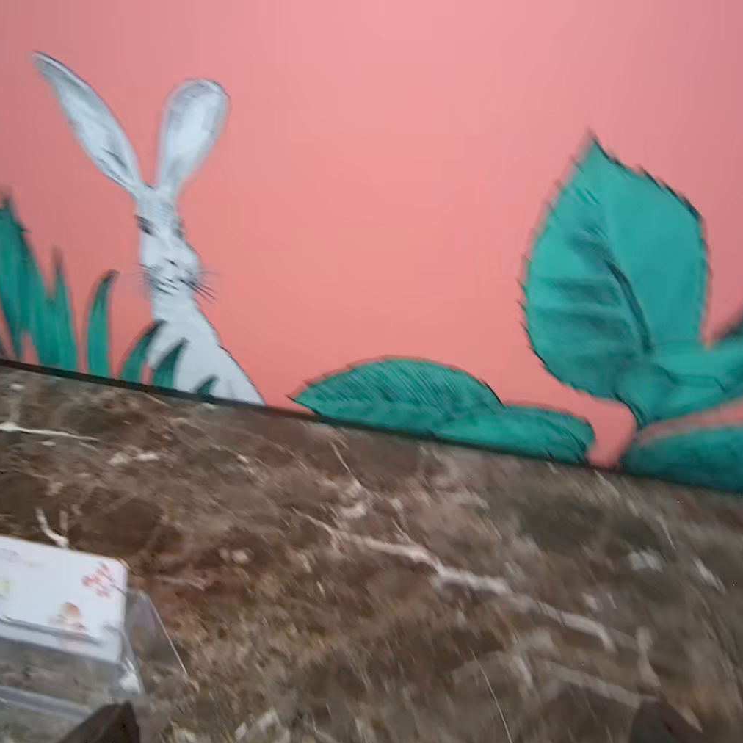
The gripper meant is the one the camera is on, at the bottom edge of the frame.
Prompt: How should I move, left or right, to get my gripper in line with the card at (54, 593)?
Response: left

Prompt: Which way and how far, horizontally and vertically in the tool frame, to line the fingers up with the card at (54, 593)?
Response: left by 0.189 m / down by 0.110 m

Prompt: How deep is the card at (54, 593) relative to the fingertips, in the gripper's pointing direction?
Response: 0.155 m

